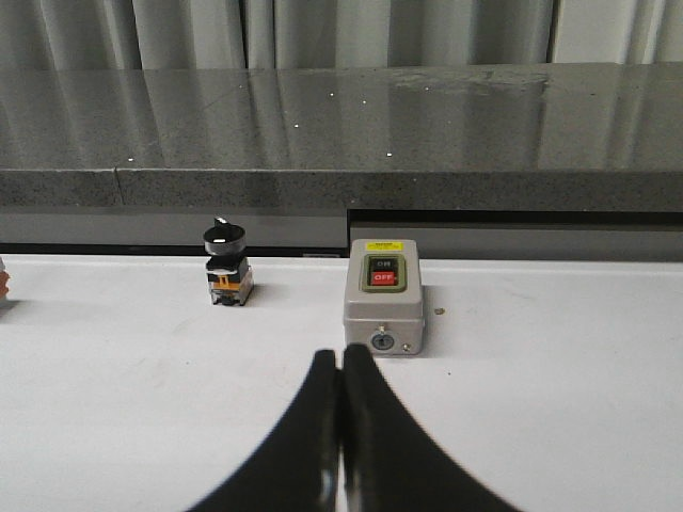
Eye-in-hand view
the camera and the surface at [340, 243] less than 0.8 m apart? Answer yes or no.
Yes.

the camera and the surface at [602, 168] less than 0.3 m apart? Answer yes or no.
No.

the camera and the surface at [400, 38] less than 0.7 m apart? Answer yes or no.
No.

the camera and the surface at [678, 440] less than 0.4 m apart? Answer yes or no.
Yes.

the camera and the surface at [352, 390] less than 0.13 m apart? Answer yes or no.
Yes.

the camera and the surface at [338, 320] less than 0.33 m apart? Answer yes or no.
No.

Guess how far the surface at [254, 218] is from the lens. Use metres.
0.524

